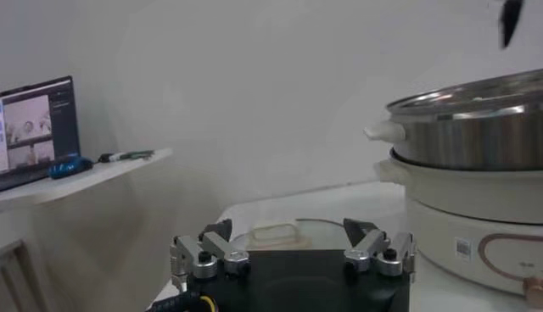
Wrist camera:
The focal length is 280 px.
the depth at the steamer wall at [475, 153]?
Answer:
~11.2 in
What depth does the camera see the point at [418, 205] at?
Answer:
~14.9 in
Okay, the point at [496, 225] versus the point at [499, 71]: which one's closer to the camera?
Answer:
the point at [496, 225]
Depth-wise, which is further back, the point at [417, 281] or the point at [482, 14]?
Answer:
the point at [482, 14]
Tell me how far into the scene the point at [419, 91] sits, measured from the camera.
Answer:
~27.5 in
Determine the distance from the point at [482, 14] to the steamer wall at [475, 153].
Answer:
~21.8 in
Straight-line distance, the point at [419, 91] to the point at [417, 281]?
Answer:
~19.9 in
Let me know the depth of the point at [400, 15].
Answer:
~26.2 in
